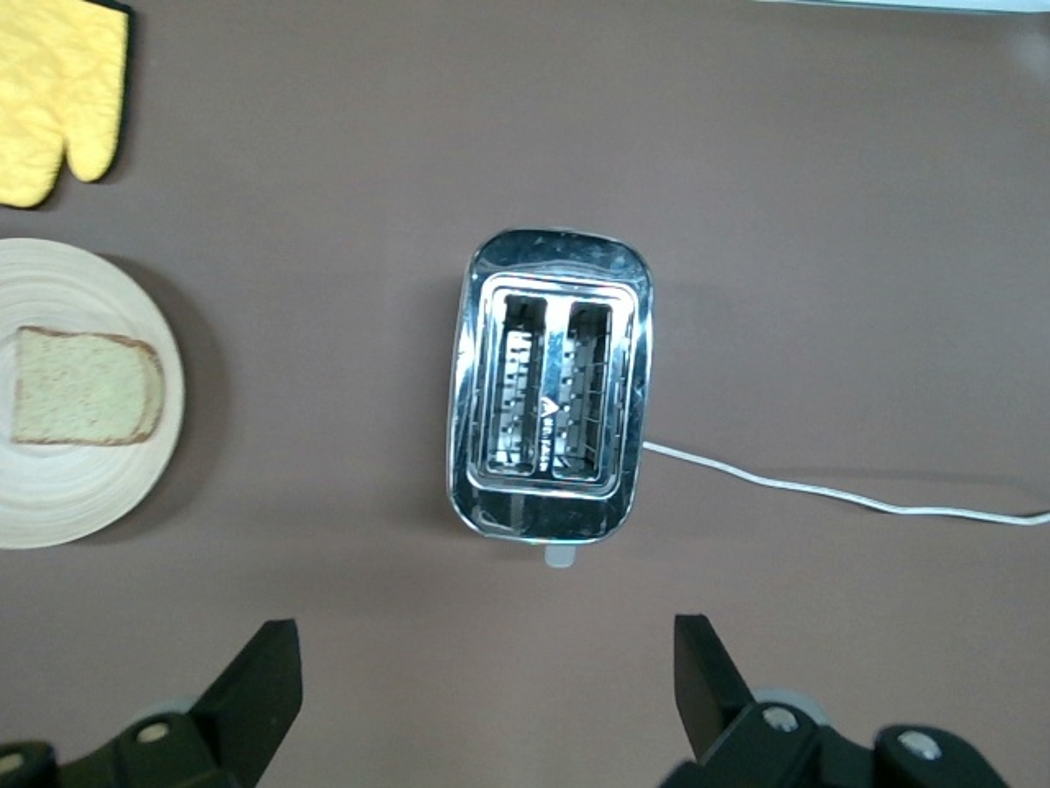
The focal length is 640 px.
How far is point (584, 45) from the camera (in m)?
0.67
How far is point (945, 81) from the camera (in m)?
0.69
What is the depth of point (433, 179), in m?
0.67
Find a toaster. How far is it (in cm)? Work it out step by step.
Position in the image: (553, 386)
Opposite edges: (535, 541), (563, 232)
Size in the image = √((563 − 535)² + (541 − 232)²) = 310 px
Actual size ≈ 24.3 cm
Distance = focal length × actual size ÷ size in the image = 640 × 24.3 ÷ 310 = 50.2 cm
